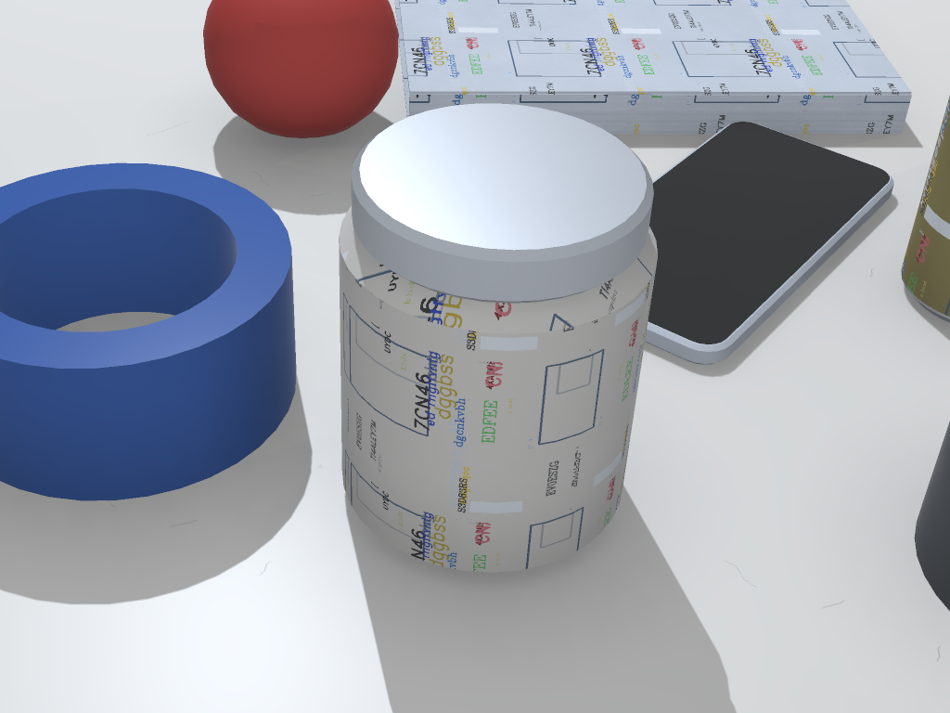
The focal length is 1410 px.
Which one is closer to the lens, point (x=913, y=369) or the jar seen at (x=492, y=332), in this image? jar seen at (x=492, y=332)
Which one is closer to the lens, the phone seen at (x=748, y=233) or point (x=79, y=222), in this image? point (x=79, y=222)
Which one is closer to the lens, point (x=661, y=231) or point (x=673, y=639), in this image? point (x=673, y=639)
Which one is closer to the lens, point (x=406, y=421) or point (x=379, y=13), in this image? point (x=406, y=421)
Camera distance of point (x=173, y=356)? (Unit: cm) Just the number. 37.9
